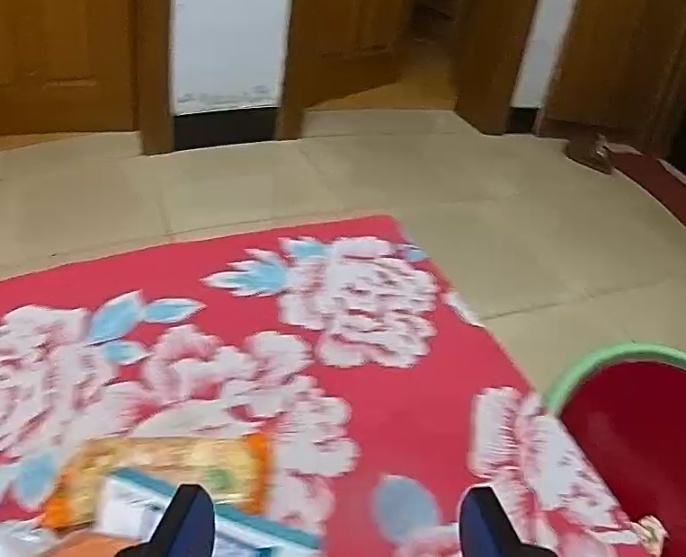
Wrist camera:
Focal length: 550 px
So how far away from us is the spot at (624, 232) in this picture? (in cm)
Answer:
172.2 cm.
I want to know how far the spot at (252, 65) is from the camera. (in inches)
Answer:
65.0 in.
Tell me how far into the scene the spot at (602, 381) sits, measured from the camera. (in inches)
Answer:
15.4 in.
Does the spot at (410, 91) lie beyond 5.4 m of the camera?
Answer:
No.
